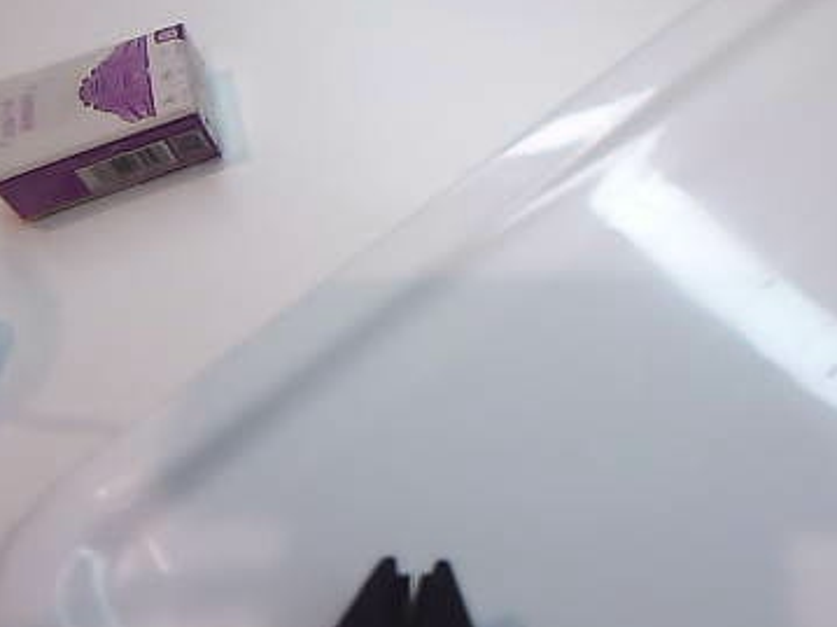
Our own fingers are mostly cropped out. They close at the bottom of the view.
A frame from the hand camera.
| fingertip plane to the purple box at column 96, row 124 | 10.4in |
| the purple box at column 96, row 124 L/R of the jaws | Left |
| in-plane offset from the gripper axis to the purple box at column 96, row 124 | Left: 5.7in / down: 3.7in |
